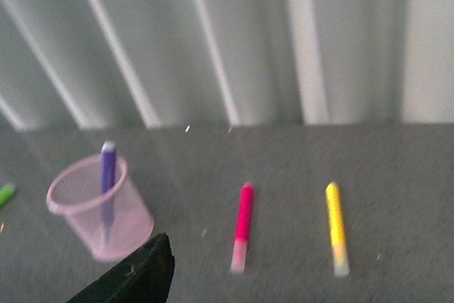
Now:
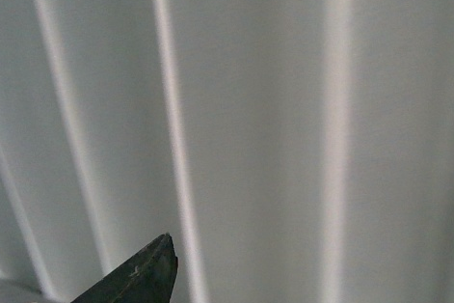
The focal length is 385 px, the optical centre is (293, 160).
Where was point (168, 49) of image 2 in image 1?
out of view
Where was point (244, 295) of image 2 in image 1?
[158, 59]
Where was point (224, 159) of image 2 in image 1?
out of view
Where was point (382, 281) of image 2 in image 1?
[238, 14]
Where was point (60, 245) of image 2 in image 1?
[6, 68]
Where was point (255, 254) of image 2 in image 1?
[157, 25]
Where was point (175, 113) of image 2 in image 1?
out of view
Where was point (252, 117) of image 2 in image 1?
out of view
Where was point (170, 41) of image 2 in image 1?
out of view
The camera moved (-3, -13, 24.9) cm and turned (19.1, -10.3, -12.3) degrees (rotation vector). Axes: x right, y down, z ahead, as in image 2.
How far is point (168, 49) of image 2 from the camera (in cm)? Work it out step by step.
Match in image 1: out of view, so can't triangulate
Depth ≈ 32.5 cm
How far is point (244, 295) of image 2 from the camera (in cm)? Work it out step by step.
Match in image 1: (158, 59)
Lens distortion: small
Without the rotation = (158, 59) rotated by (-19.1, 10.3, 12.3) degrees = (245, 173)
Disparity in y = 173 − 295 = -122 px
Pixels from centre = 173 − 160 = 13 px
Depth = (focal length × move down − pixels from centre × move ahead) ÷ disparity = (385 × (-13) − 13 × 24.9) ÷ (-122) = (-5005 − 323.7) ÷ (-122) = -5328.7 ÷ (-122) = 43.7 cm
